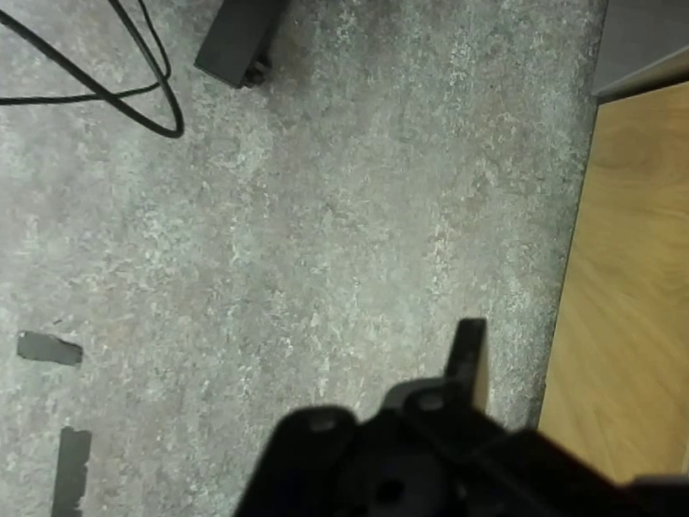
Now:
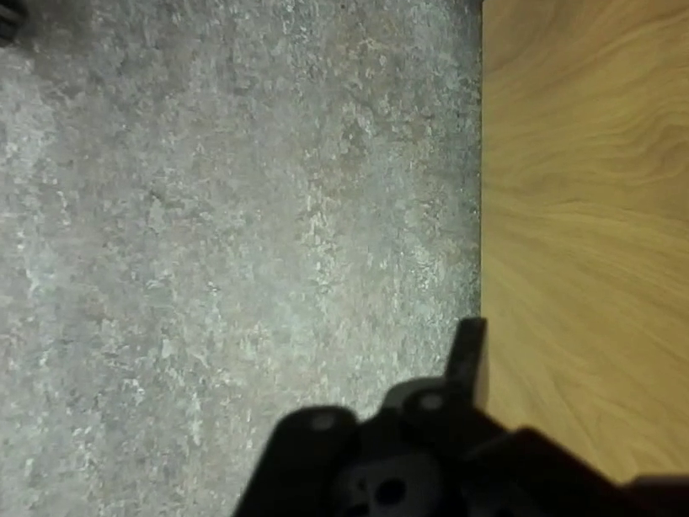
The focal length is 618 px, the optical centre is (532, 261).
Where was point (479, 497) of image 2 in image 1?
on the gripper
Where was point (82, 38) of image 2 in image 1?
[303, 87]
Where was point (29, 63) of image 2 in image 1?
[265, 100]
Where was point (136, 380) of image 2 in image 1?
[289, 338]
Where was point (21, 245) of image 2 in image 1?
[233, 227]
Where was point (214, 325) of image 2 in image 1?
[351, 309]
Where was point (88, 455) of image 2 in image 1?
[246, 387]
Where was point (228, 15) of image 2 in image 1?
[407, 83]
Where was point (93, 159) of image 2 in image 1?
[293, 174]
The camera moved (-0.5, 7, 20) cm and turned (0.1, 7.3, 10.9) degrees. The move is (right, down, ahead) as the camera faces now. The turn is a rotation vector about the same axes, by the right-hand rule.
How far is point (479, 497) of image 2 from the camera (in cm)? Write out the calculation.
In image 1: it moves with the camera, so can't triangulate
Estimated depth ~ 9.4 cm
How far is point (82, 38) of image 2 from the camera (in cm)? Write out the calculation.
In image 1: (303, 87)
Lens distortion: small
With the camera's turn undone = (303, 87) rotated by (-0.1, -7.3, -10.9) degrees = (178, 135)
Parallax in y = 135 - 38 = 97 px
Pixels from centre = 135 - 261 = -126 px
Depth = (focal length * move down - pixels from centre * move ahead) / parallax = (618 * 7 - (-126) * 20) / 97 = (4326 - (-2520)) / 97 = 6846 / 97 = 70.6 cm
